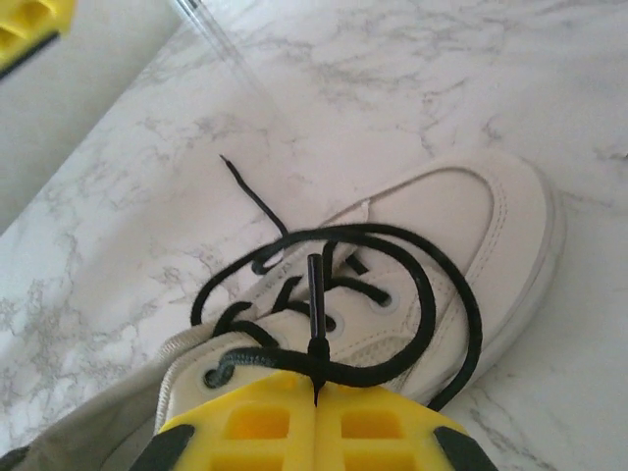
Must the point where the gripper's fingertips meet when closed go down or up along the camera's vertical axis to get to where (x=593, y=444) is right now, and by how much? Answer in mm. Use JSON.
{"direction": "down", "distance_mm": 29}

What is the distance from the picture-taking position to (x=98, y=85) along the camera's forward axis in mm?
655

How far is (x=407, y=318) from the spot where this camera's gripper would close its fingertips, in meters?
0.039

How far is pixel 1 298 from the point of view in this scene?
41.1 centimetres

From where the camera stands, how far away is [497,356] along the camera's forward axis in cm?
13.8

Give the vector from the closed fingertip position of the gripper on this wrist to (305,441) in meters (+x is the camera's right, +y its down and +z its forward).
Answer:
(-0.002, -0.004, -0.032)

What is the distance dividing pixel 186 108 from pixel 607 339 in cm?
43.7

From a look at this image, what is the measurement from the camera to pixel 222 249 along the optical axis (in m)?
0.267

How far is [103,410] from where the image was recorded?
0.145m

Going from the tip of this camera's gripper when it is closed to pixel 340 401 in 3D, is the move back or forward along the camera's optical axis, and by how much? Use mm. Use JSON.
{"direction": "back", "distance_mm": 20}

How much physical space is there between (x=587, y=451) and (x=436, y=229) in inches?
3.29

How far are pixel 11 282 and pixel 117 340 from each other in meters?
0.249

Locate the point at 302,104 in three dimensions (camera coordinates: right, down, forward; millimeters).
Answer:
(-9, -111, 319)

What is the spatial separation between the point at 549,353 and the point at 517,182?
63mm

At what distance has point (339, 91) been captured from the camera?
30.3cm

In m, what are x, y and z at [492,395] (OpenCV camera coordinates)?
(0.066, 0.058, 0.141)

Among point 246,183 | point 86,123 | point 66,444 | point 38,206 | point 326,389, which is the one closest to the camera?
point 326,389

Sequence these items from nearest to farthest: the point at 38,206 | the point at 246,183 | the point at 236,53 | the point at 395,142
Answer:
1. the point at 395,142
2. the point at 246,183
3. the point at 236,53
4. the point at 38,206

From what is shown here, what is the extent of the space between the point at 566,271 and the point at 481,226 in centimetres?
5.2

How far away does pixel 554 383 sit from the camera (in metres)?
0.134

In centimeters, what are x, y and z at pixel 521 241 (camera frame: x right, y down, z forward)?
(6.8, 0.1, 12.6)

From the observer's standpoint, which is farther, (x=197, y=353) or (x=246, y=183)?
(x=246, y=183)

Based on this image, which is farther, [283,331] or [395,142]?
[395,142]

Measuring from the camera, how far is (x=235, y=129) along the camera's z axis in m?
0.356

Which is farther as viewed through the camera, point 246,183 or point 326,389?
point 246,183

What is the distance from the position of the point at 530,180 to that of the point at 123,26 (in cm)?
76.3

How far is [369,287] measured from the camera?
12.1 cm
